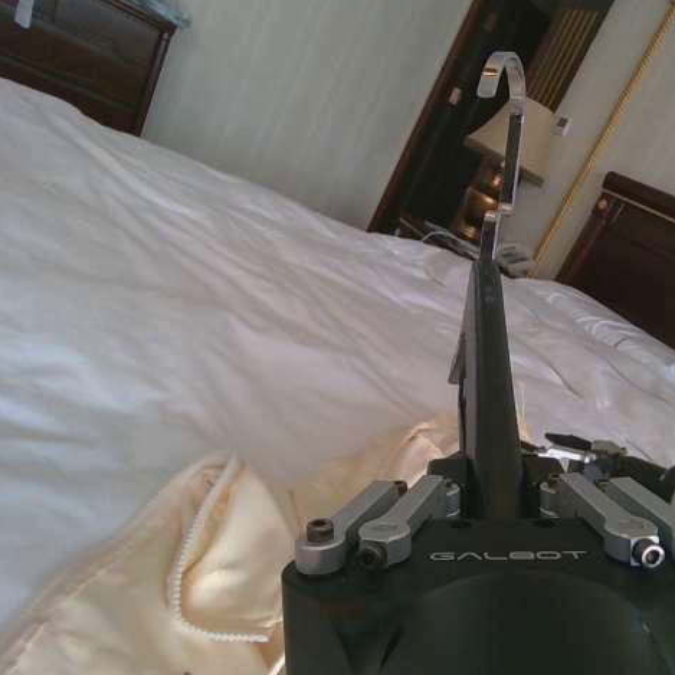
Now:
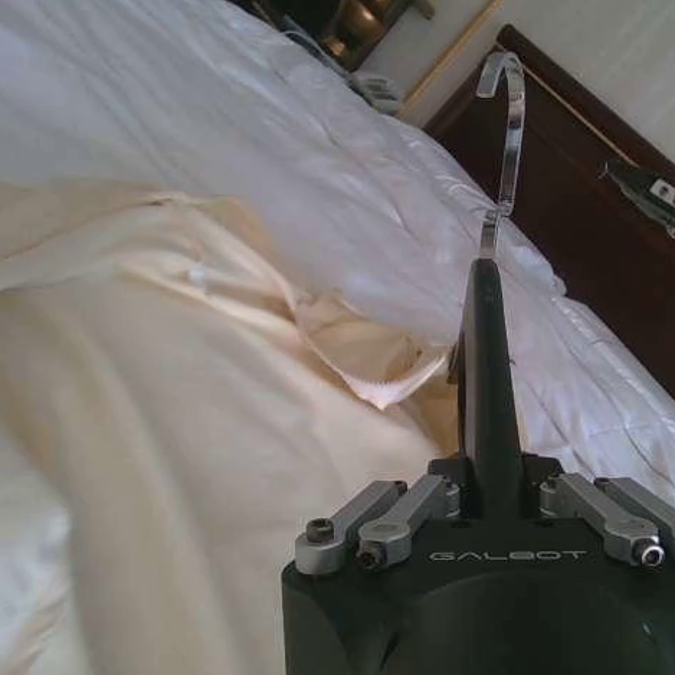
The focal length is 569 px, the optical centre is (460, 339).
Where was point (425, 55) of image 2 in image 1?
[543, 215]
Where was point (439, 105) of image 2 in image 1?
[566, 253]
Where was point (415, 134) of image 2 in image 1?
[550, 287]
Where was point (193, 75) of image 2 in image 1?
[392, 318]
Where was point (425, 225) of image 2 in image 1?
[581, 377]
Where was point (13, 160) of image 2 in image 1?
[337, 432]
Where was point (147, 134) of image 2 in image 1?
[386, 382]
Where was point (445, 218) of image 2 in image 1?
[596, 365]
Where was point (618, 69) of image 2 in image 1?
out of view
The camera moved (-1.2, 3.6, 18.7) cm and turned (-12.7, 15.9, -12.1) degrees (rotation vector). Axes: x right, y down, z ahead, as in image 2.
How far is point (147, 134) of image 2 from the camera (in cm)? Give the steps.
Match in image 1: (386, 382)
Lens distortion: small
Without the rotation = (386, 382) rotated by (12.7, -15.9, 12.1) degrees = (219, 218)
Disparity in y = 218 - 134 = 84 px
Pixels from centre = 218 - 339 = -121 px
Depth = (focal length × move down - pixels from centre × move ahead) / disparity = (569 × 3.6 - (-121) × 18.7) / 84 = (2048.4 - (-2262.7)) / 84 = 4311.1 / 84 = 51.3 cm
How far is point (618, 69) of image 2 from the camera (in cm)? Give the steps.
Match in image 1: out of view, so can't triangulate
Depth by eye ≈ 206.6 cm
